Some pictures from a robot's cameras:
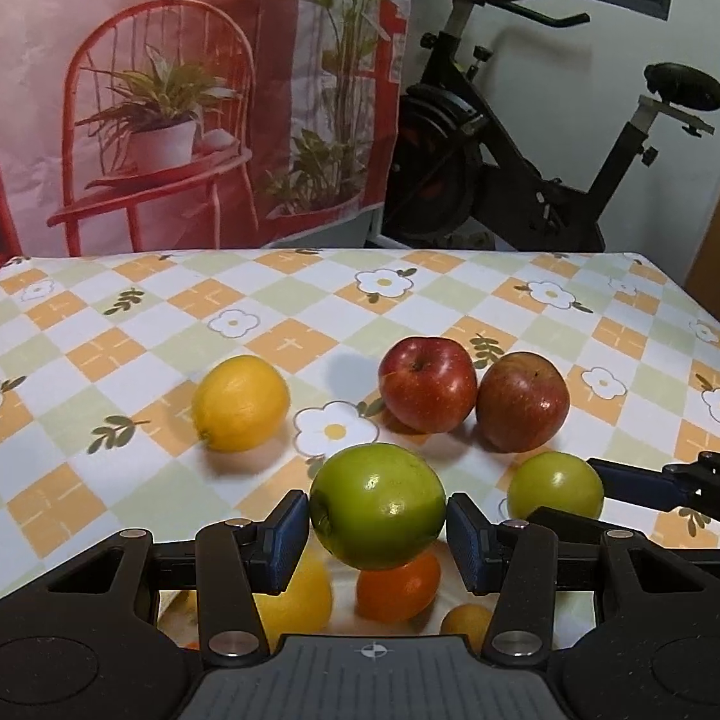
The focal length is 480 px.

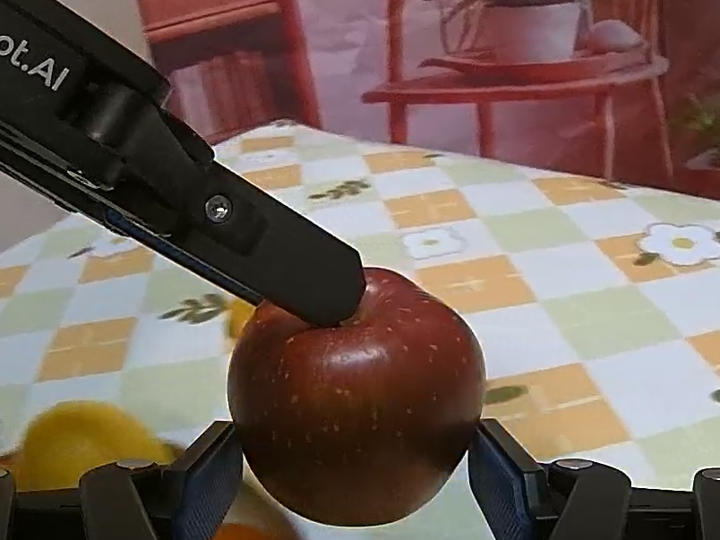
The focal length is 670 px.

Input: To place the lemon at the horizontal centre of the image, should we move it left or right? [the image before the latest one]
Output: Right.
